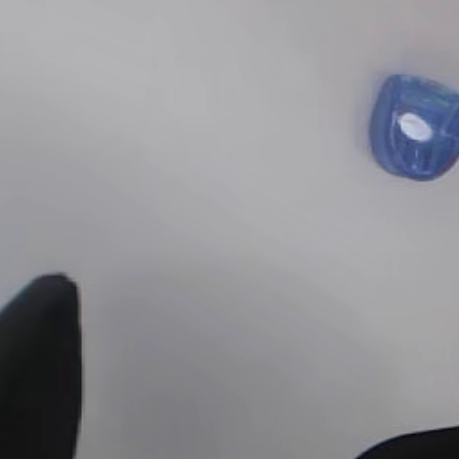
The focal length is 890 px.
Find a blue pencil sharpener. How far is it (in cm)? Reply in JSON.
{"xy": [418, 131], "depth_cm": 35.1}
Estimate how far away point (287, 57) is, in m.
0.359
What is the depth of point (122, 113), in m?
0.344
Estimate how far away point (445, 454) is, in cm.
38.0
